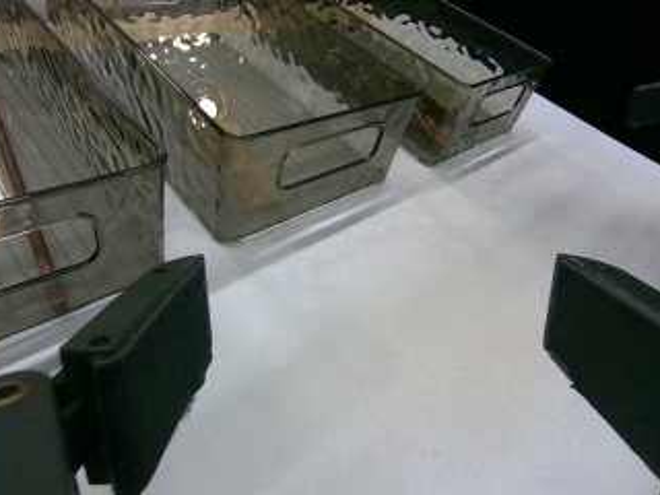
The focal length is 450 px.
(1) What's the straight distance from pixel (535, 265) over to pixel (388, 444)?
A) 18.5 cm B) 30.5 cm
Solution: A)
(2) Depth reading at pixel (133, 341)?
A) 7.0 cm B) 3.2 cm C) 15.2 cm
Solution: A)
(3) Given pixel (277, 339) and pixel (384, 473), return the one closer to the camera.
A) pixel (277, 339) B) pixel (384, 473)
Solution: B)
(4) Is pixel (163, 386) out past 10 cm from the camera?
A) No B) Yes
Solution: A)
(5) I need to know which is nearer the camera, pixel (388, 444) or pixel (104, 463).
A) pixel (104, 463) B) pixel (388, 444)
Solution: A)
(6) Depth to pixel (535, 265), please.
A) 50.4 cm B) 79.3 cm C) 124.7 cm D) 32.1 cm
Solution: D)
